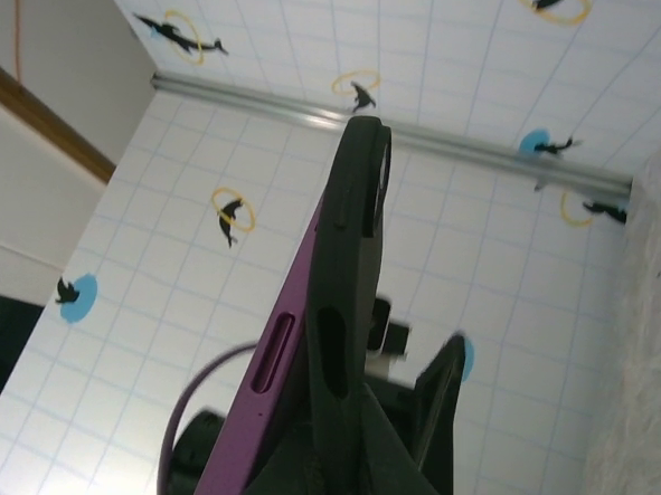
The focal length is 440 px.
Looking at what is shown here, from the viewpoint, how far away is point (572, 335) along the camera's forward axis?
710 millimetres

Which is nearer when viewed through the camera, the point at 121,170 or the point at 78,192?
the point at 121,170

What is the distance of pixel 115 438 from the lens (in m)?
0.739

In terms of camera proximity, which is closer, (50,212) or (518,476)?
(518,476)

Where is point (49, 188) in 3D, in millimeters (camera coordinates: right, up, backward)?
(-1295, 274, -2001)

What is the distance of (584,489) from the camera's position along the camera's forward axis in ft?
1.893

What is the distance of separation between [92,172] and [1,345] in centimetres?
97.7

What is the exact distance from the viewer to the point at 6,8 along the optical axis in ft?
5.230

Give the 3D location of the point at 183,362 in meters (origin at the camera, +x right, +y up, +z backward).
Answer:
(-0.257, -0.202, -0.767)

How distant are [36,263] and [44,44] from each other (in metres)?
0.978

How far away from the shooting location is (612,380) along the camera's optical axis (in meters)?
0.589

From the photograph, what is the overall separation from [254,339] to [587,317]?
1.843 feet

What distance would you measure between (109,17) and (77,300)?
1.718m

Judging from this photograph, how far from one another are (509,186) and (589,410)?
0.397 metres

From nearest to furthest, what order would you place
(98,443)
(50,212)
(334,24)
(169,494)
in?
1. (169,494)
2. (334,24)
3. (98,443)
4. (50,212)

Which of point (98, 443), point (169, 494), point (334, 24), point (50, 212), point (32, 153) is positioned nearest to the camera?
point (169, 494)

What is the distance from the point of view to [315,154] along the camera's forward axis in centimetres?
86.6

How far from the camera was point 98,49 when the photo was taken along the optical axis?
1991 mm

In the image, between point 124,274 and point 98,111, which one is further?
point 98,111

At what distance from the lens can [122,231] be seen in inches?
33.81

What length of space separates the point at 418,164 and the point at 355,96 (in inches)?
6.88

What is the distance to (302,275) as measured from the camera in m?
0.090

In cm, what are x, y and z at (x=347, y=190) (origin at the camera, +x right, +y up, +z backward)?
(0.3, 1.0, -7.3)
